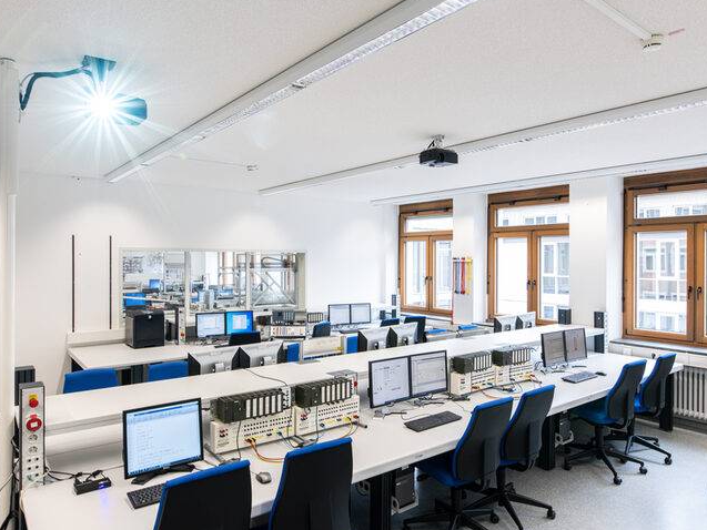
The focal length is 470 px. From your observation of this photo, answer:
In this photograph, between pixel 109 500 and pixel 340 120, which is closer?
pixel 109 500

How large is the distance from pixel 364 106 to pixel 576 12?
62.4 inches

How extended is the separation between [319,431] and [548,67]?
2649 millimetres

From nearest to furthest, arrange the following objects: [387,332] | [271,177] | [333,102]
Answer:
[333,102] → [387,332] → [271,177]

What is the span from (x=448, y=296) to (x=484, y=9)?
7084mm

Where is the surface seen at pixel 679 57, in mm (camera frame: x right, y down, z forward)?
(1731, -1104, 2531)

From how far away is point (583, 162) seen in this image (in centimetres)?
532

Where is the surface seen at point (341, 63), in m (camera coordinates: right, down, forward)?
(-0.06, -1.06, 2.48)

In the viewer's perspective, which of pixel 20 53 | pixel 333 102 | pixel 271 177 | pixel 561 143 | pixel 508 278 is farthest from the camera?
pixel 508 278

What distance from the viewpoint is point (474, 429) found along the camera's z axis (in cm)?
299

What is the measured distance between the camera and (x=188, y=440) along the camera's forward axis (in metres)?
2.58

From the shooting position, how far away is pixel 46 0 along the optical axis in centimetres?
195

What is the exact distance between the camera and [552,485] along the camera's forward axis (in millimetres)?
3973

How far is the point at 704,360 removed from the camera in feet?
17.0

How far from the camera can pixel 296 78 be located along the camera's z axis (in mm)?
2635

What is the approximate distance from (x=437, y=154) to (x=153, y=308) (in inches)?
185

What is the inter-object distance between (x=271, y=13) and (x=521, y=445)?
3071 millimetres

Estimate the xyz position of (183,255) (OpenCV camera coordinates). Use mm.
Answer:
(-2501, -138, 6961)

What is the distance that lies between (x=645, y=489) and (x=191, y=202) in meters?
6.33

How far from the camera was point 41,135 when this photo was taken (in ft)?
13.4

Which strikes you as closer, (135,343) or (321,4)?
(321,4)

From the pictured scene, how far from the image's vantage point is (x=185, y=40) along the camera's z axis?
2.33m

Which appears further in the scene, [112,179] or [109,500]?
[112,179]
